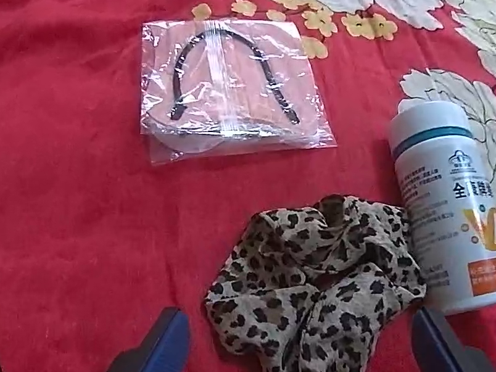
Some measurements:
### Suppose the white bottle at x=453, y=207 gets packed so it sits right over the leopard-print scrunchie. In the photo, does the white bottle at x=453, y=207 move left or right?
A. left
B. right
A

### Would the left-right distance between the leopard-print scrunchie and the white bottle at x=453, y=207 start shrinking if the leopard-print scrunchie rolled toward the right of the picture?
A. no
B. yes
B

